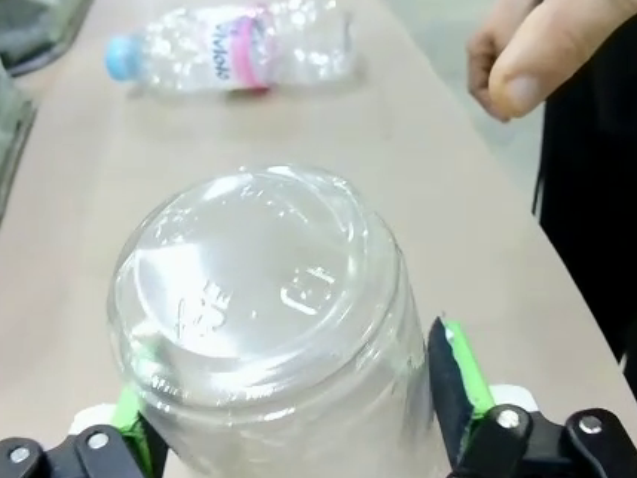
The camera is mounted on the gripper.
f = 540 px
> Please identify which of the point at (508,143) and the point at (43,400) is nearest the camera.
The point at (43,400).
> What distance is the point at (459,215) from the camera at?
~236 millimeters.
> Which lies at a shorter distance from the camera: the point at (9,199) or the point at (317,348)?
The point at (317,348).
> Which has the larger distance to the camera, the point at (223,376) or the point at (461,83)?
The point at (461,83).
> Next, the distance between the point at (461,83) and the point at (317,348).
~1887 millimeters.
